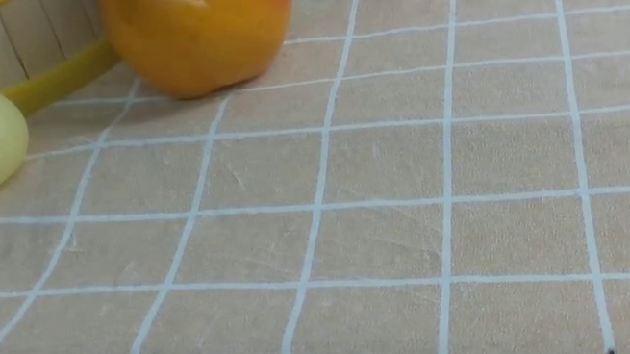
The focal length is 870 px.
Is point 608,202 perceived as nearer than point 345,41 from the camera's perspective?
Yes

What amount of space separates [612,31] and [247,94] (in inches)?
6.30

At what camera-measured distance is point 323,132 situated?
0.357m

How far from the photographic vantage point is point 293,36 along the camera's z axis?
0.418m

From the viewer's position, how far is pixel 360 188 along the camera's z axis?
1.072 feet

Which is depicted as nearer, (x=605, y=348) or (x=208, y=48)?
(x=605, y=348)

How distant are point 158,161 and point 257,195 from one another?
0.169 ft

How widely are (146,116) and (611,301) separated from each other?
0.215 meters

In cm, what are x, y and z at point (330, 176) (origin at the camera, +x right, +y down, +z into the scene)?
(0.6, 0.0, 33.5)

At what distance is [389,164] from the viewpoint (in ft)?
1.094

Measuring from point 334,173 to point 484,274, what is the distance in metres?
0.078

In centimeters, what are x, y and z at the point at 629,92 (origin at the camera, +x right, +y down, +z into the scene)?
(12.4, -3.3, 34.1)

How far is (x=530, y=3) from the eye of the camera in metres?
0.403

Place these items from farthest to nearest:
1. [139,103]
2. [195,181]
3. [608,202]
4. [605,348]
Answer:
[139,103]
[195,181]
[608,202]
[605,348]

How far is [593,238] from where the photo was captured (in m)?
0.287

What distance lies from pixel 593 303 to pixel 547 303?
14 mm

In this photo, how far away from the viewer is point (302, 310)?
28.6 centimetres

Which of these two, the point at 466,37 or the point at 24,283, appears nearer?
the point at 24,283

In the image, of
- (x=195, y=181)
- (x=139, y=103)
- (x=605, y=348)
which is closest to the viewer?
(x=605, y=348)

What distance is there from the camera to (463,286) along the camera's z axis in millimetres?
281

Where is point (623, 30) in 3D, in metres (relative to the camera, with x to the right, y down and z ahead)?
(0.133, -0.063, 0.374)

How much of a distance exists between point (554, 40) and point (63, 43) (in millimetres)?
217

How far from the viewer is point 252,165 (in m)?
0.348
